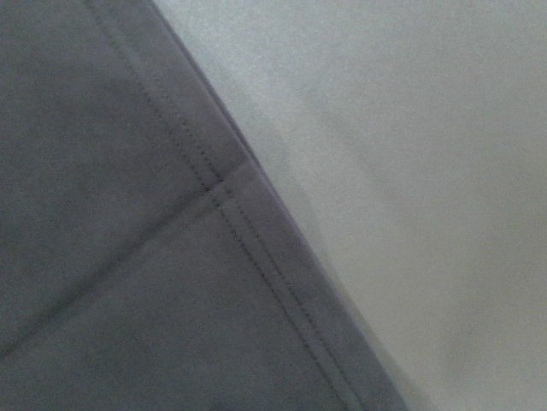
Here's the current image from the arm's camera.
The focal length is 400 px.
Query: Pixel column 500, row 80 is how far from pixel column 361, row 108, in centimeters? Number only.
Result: 5.9
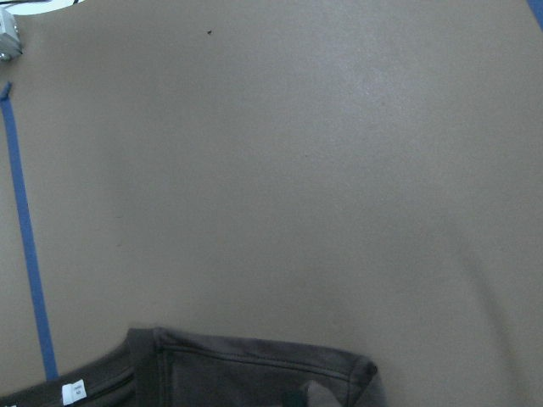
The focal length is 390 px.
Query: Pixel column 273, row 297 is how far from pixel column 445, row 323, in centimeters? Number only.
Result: 10.7
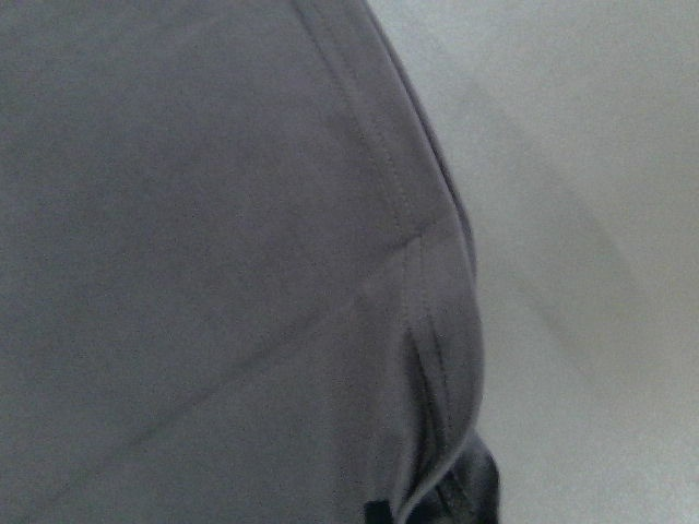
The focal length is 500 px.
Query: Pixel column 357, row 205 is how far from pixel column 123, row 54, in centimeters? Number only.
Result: 10.5
